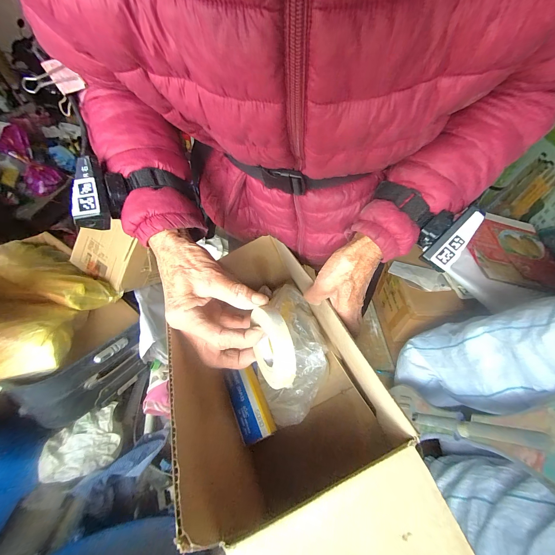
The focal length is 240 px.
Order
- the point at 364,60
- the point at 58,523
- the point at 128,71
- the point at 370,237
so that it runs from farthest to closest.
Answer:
1. the point at 58,523
2. the point at 370,237
3. the point at 128,71
4. the point at 364,60

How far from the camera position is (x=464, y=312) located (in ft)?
3.21

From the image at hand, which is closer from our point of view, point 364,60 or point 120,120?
point 364,60

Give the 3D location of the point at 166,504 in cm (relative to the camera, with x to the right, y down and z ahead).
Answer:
(-34.4, 70.5, 75.8)

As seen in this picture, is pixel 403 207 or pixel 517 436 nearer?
pixel 403 207

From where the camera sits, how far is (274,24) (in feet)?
0.41

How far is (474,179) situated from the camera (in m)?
0.25

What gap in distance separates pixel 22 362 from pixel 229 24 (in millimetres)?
918

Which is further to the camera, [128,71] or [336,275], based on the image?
[336,275]

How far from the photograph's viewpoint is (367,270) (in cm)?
28.2

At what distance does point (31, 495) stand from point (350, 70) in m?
1.18

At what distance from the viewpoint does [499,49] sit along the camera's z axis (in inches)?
5.24

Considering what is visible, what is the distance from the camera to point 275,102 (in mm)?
154

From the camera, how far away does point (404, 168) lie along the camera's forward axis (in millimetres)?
270

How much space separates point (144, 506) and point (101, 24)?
114.2 cm

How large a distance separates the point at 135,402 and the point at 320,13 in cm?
119.9

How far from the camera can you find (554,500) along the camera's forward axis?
18.10 inches

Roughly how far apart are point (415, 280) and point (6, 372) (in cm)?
142.1

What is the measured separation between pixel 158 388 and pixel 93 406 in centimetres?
19.2

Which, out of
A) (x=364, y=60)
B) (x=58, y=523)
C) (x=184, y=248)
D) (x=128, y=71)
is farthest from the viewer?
(x=58, y=523)

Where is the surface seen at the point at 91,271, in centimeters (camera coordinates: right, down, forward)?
(-68.9, -2.2, 90.8)

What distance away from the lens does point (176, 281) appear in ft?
0.75

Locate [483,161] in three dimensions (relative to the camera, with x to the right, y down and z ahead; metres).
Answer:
(0.204, -0.115, 0.242)
